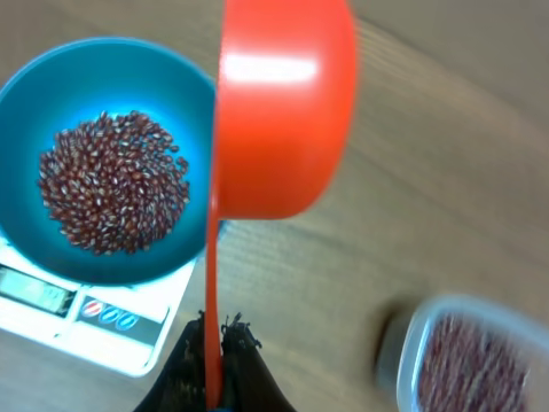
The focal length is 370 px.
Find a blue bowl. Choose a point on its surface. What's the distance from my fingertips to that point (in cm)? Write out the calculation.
Where the fingertips would meet: pixel (222, 341), depth ≈ 9.5 cm
Blue bowl: pixel (116, 75), depth ≈ 27.5 cm
Ahead = object depth - fingertip depth = 27.5 - 9.5 = 18.0 cm
Right of the fingertips ≈ -7.9 cm
Down from the fingertips ≈ -13.1 cm
Distance = √(ahead² + right² + down²) = √(18.0² + (-7.9)² + (-13.1)²) = 23.6 cm
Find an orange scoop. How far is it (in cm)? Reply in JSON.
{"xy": [287, 82], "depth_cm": 8.4}
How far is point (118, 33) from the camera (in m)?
0.358
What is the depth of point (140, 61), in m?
0.262
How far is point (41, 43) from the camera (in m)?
0.341
